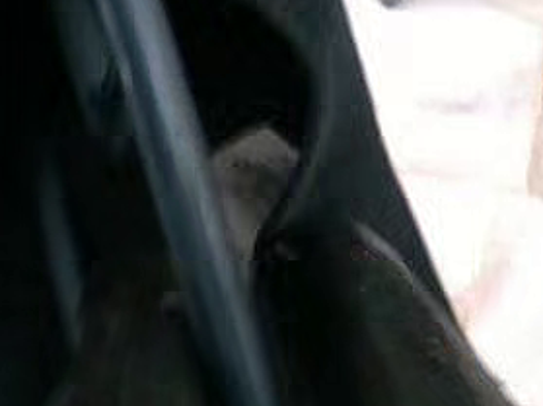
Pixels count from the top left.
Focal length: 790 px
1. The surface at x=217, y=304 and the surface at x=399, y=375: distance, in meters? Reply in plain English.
The surface at x=217, y=304 and the surface at x=399, y=375 sit about 0.016 meters from each other.
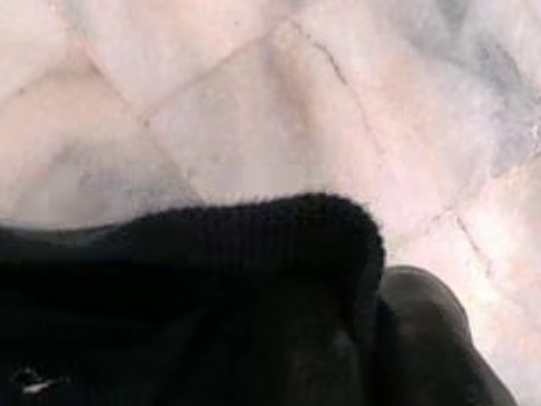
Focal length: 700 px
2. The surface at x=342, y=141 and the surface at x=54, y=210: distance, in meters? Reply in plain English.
The surface at x=342, y=141 and the surface at x=54, y=210 sit about 0.308 meters from each other.
